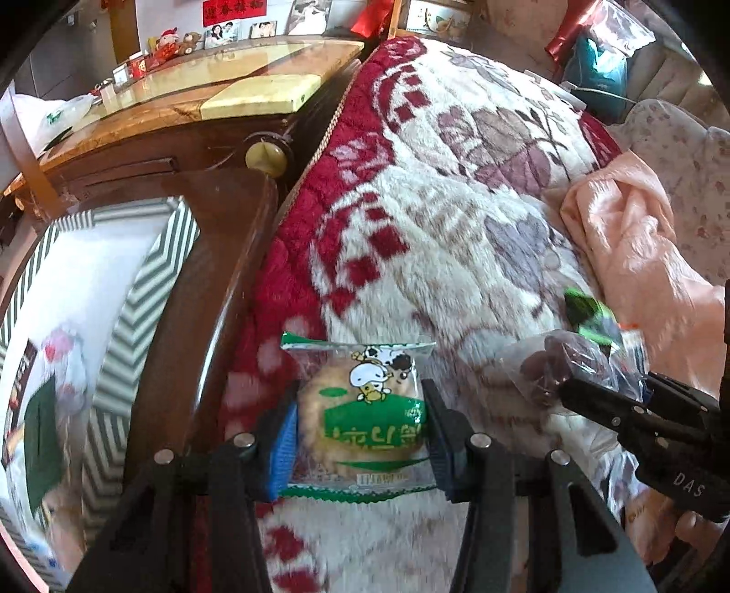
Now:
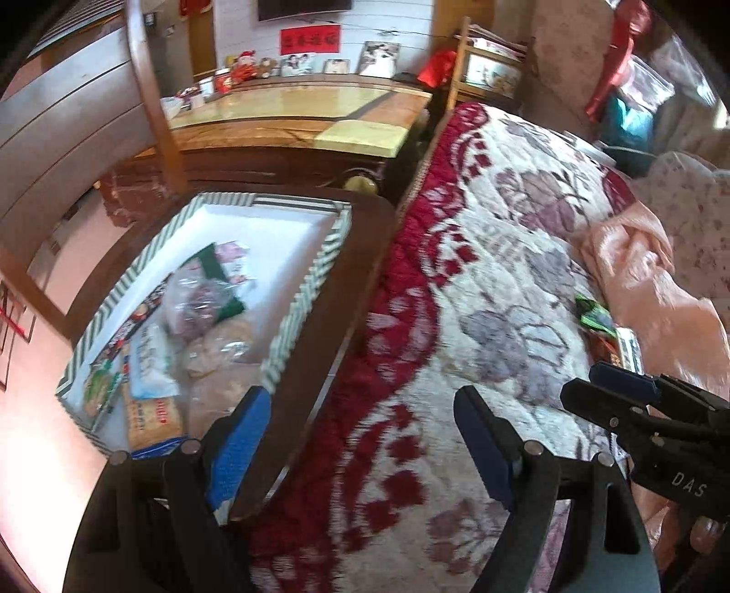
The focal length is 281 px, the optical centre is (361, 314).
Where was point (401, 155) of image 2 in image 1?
[315, 109]
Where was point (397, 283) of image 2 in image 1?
[269, 313]
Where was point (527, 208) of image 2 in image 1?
[485, 158]
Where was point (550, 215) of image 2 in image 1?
[518, 167]
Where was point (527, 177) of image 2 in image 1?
[482, 117]
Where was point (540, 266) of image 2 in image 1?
[511, 245]
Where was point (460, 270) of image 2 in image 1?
[374, 275]
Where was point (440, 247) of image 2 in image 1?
[345, 235]
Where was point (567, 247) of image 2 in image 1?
[543, 209]
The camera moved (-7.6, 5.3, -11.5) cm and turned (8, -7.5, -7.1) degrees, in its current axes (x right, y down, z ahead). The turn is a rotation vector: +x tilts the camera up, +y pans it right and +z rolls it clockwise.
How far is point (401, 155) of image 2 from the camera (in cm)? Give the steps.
In image 1: (315, 109)
Lens distortion: too large to triangulate
Depth by eye ≈ 56.4 cm
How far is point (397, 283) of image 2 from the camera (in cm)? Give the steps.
In image 1: (269, 313)
Lens distortion: small
Corrected for the turn = (269, 313) rotated by (-8, 7.5, 7.1) degrees = (306, 343)
Parallax in x = 306 − 397 = -91 px
Pixels from centre = 306 − 361 = -55 px
Depth = (focal length × move right − pixels from centre × move ahead) ÷ parallax = (281 × (-7.6) − (-55) × (-11.5)) ÷ (-91) = (-2135.6 − 632.5) ÷ (-91) = -2768.1 ÷ (-91) = 30.4 cm
